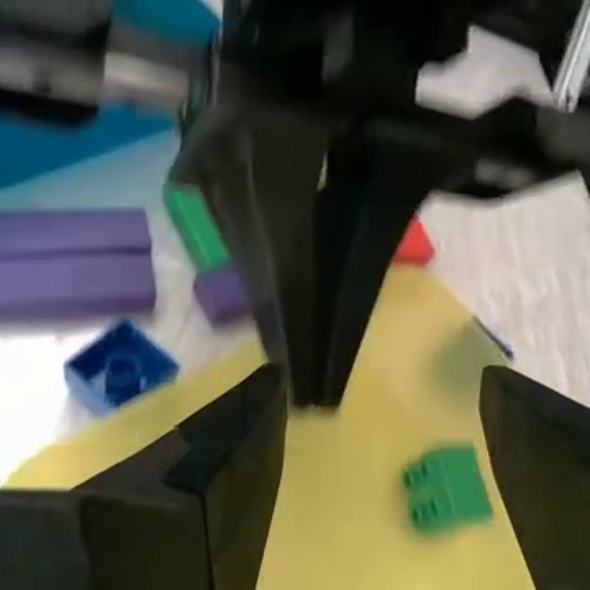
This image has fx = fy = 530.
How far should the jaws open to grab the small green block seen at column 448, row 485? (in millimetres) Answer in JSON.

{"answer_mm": 35}

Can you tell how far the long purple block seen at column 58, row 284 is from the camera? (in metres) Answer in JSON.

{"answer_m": 0.230}

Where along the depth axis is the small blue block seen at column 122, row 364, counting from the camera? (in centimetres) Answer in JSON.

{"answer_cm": 21.4}

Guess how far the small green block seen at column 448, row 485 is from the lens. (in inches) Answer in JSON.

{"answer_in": 8.7}

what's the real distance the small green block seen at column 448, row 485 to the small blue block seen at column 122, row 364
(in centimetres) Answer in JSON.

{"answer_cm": 14.3}

